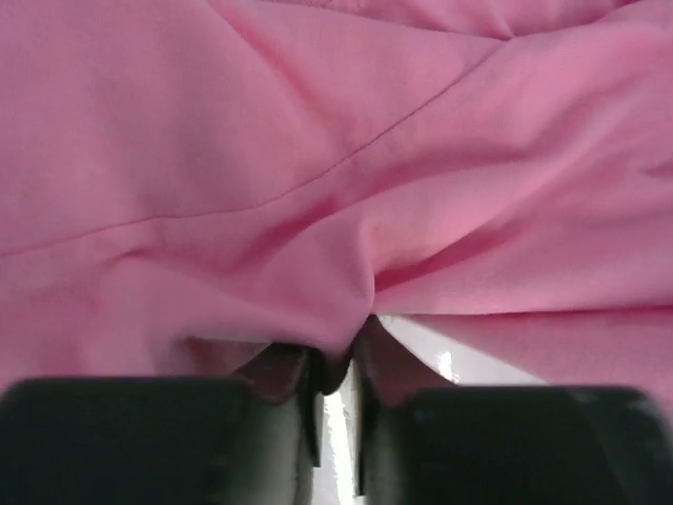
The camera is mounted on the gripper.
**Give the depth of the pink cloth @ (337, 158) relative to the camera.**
about 127 mm

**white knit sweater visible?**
no

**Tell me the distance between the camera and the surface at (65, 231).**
about 110 mm

